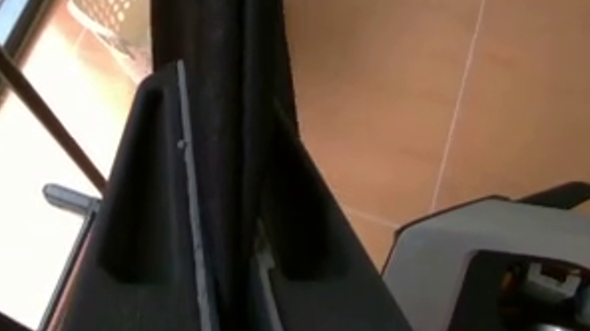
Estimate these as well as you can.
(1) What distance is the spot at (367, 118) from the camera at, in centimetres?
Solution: It's about 140.5 cm away.
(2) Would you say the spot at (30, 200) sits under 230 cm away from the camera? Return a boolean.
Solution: True
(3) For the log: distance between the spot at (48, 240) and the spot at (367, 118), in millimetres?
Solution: I get 716 mm.
